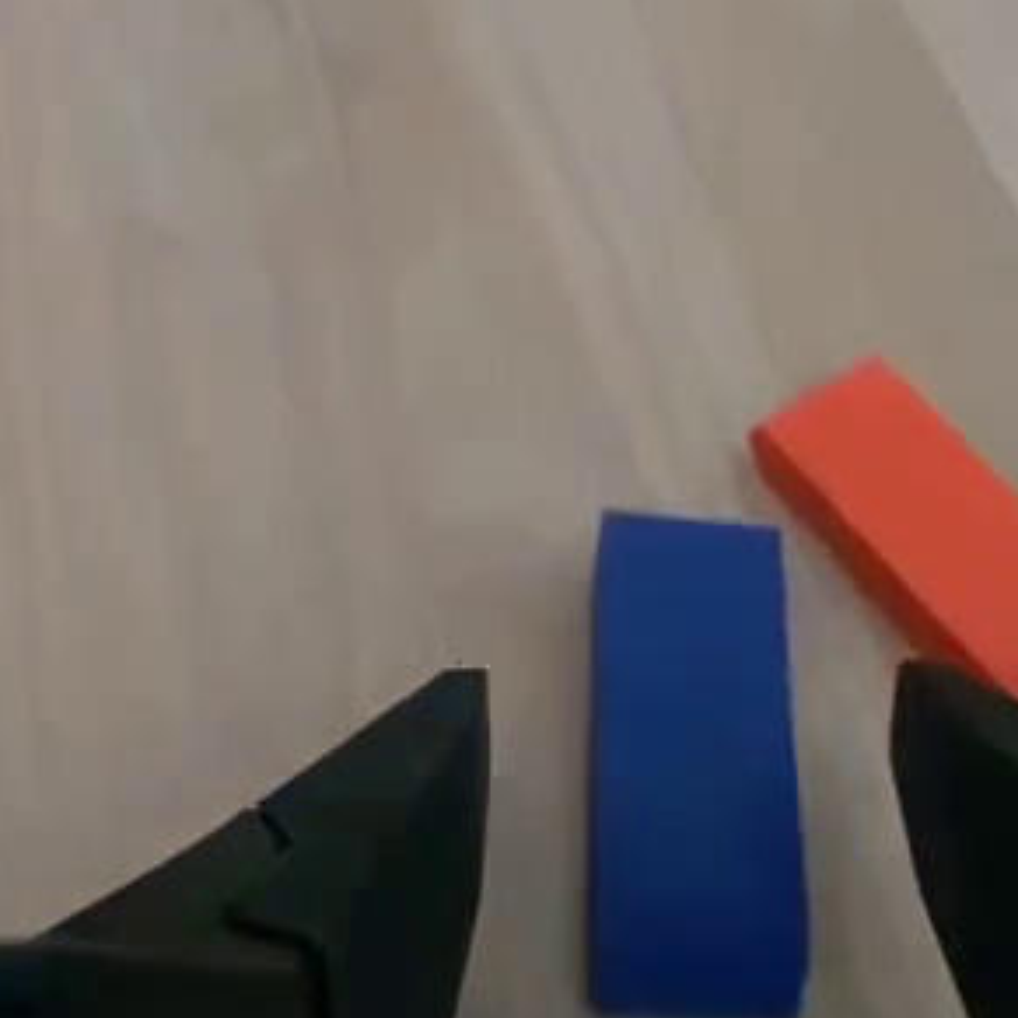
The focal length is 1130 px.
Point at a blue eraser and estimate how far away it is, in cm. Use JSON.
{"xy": [697, 753], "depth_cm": 11.1}
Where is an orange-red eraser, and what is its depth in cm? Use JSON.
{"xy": [942, 564], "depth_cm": 12.5}
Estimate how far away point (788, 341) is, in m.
0.145
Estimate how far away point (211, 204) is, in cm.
14.0
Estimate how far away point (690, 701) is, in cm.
11.3
